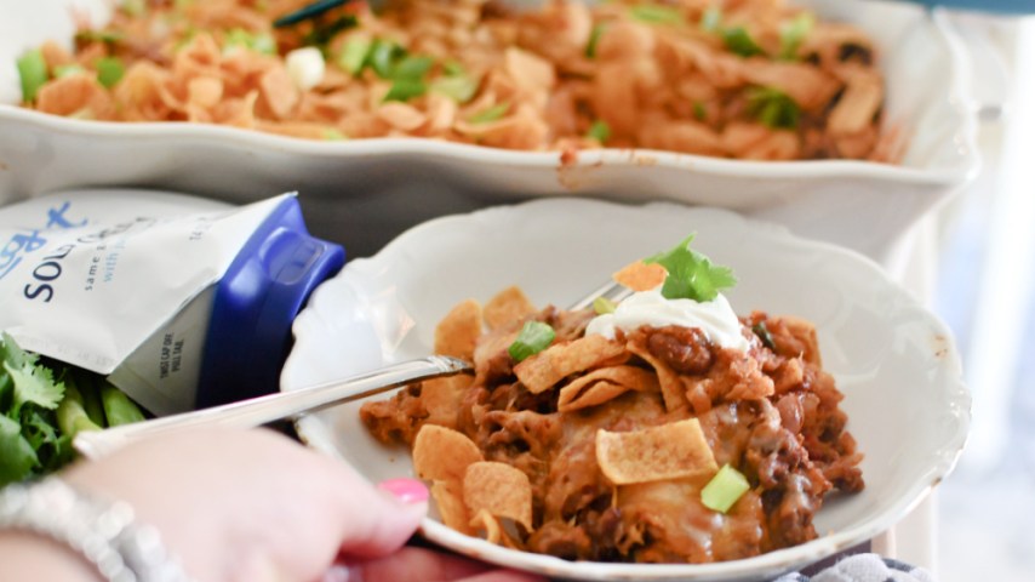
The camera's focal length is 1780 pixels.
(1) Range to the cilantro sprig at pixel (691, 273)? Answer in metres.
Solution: 0.455
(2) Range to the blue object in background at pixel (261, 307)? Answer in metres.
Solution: 0.471
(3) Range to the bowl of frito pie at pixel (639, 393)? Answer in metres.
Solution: 0.451
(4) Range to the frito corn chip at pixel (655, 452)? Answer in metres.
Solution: 0.424
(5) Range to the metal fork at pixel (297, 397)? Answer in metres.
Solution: 0.439
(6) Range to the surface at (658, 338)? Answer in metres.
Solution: 0.441
